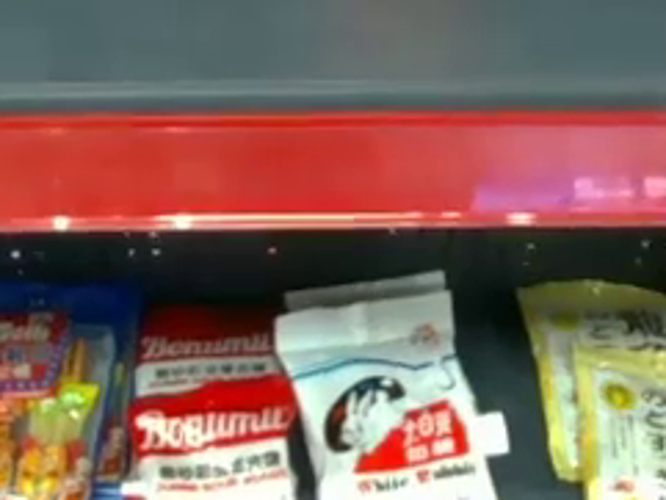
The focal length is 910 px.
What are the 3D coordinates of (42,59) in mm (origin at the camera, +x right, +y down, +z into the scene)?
(-107, -70, 327)

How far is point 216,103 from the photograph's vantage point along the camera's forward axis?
0.31m

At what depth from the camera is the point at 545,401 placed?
73.7cm

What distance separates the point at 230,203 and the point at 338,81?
57mm

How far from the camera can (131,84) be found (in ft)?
1.04

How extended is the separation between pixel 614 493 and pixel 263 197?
17.99 inches

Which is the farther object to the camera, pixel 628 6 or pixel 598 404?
pixel 598 404

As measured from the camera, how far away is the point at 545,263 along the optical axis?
81.2 centimetres

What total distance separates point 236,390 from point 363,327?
0.369 feet

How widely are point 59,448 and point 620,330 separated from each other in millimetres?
466

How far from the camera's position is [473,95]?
1.038ft

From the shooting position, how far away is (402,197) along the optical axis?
1.038 ft

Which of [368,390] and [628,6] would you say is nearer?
[628,6]

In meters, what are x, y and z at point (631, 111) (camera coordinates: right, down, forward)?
(0.101, -0.047, 0.320)

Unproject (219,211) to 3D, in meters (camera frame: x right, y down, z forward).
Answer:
(-0.040, -0.013, 0.314)

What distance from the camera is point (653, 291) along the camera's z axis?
828 millimetres

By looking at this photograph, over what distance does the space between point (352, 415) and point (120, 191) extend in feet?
1.30

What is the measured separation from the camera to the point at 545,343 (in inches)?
30.33

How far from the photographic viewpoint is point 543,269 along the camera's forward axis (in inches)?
32.15

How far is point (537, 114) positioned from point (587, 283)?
1.763 feet
